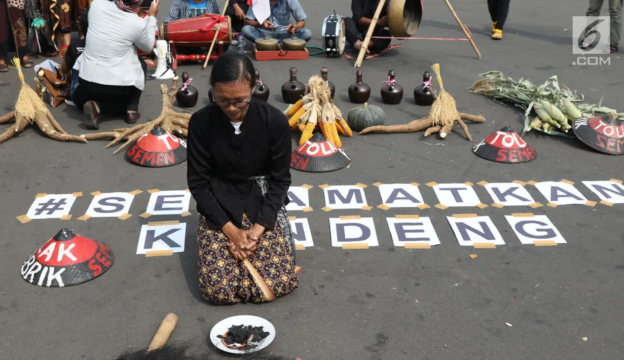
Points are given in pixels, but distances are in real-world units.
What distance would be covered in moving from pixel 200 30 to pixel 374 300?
5522 mm

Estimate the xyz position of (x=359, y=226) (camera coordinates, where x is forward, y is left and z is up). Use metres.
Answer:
(4.18, -0.32, -0.32)

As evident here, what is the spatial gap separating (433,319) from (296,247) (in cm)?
107

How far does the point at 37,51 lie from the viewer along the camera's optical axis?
8.39 meters

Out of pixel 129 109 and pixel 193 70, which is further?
pixel 193 70

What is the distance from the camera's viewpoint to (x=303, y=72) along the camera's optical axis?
25.8 ft

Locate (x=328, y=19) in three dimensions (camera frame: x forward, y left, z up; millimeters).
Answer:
(8422, -226, 2172)

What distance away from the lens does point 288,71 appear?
789cm

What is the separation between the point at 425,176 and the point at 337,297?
1864 millimetres

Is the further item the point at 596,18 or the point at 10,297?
the point at 596,18

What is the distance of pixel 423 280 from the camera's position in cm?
358

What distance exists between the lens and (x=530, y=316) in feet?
10.7

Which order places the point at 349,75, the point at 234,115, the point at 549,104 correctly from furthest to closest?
the point at 349,75, the point at 549,104, the point at 234,115

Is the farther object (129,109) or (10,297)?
(129,109)

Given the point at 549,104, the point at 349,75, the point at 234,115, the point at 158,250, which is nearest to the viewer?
the point at 234,115

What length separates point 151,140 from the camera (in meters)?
5.16

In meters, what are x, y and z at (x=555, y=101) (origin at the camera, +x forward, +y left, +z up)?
(6.04, -2.36, 0.77)

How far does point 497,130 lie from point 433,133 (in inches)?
24.0

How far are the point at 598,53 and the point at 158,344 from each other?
25.7ft

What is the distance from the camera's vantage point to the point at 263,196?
347 centimetres

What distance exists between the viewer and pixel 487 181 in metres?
4.86

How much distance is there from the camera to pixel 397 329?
3154mm

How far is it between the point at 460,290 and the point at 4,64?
21.4 ft
